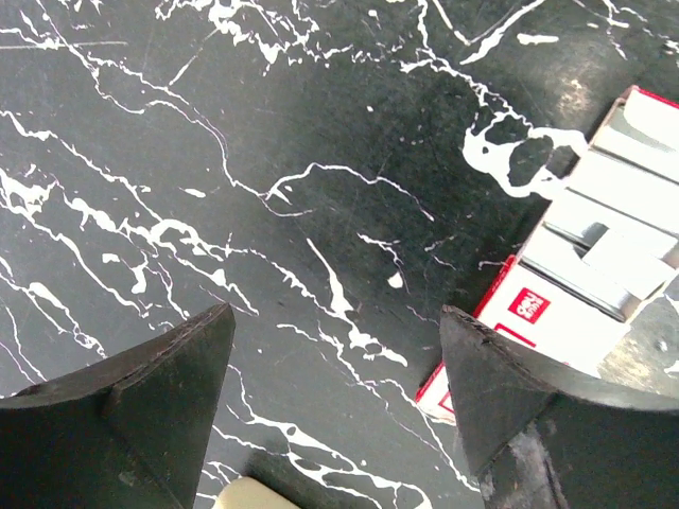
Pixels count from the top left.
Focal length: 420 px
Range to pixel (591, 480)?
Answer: 6.3 cm.
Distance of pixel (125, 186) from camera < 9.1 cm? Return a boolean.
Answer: false
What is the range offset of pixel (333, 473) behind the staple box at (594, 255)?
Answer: Approximately 7.4 cm.
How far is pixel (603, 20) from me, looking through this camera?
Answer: 11.5 cm from the camera.
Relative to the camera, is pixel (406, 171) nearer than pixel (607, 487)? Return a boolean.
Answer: false
